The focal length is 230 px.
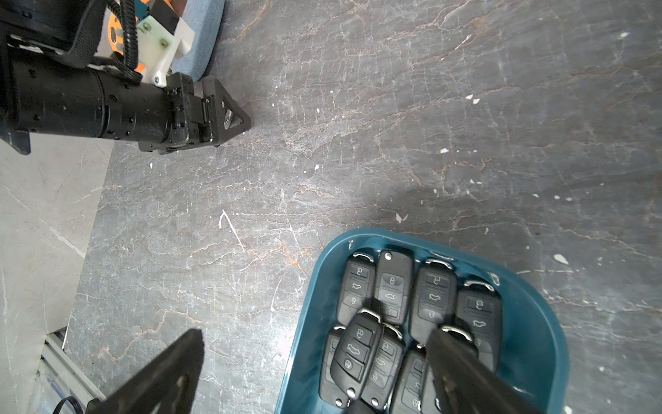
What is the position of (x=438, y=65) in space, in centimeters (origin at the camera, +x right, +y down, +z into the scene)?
(12.5, -13.8, 24.1)

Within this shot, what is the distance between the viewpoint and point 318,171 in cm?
28.2

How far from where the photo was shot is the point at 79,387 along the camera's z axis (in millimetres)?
419

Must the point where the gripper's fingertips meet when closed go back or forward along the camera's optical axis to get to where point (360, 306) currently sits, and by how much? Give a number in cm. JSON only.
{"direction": "forward", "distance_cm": 13.1}

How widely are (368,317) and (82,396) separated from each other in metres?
0.55

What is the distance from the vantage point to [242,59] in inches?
14.10

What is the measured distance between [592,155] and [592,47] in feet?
0.28

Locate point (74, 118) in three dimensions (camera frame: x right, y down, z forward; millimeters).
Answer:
(-191, -65, 181)

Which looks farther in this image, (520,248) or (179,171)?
(179,171)

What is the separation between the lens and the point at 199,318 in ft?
1.08

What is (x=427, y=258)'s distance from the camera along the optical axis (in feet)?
0.71

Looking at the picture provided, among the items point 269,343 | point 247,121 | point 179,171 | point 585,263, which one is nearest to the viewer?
point 585,263

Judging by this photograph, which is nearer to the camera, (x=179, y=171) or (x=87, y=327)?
(x=179, y=171)

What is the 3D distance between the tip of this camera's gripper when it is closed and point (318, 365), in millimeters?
174

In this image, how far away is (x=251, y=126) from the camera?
1.094ft

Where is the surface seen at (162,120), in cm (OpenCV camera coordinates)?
(-16.1, -8.3, 23.9)

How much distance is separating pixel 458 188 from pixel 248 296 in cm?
27.0

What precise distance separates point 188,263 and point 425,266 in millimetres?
329

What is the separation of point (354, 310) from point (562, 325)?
16.2 centimetres

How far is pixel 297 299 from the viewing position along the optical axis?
0.27 meters

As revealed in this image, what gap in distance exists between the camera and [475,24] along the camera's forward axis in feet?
0.76

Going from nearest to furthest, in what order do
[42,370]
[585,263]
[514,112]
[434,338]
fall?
[434,338], [585,263], [514,112], [42,370]

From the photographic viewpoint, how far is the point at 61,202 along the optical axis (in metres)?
0.48

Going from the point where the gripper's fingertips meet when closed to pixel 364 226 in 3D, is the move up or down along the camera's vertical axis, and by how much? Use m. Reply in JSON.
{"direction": "up", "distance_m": 0.032}

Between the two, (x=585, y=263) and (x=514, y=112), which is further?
(x=514, y=112)

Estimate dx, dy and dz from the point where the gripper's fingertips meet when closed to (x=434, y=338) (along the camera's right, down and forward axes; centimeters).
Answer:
(4.5, -0.3, -0.4)

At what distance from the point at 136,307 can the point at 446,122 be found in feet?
1.70
